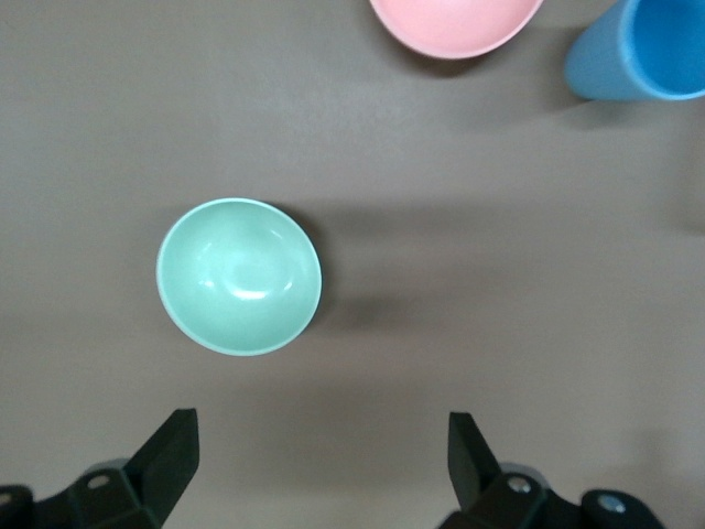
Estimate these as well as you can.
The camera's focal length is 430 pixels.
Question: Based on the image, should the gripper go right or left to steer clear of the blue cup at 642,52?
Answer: left

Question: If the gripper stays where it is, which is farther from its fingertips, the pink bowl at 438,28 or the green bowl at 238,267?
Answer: the pink bowl

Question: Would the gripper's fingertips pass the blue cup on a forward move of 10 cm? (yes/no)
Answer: no

